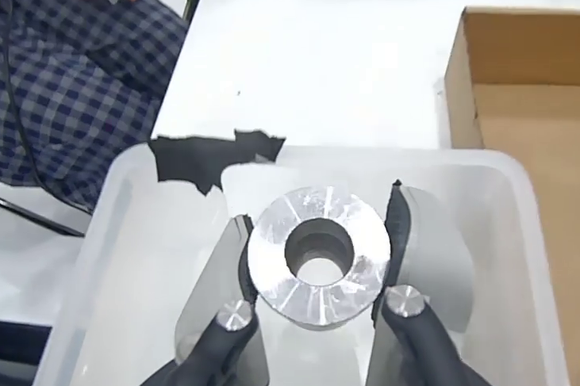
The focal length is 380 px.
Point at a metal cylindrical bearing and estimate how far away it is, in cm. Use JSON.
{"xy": [316, 211], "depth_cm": 11.2}
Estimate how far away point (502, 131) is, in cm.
30.2
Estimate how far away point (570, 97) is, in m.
0.31
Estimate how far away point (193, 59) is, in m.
0.36
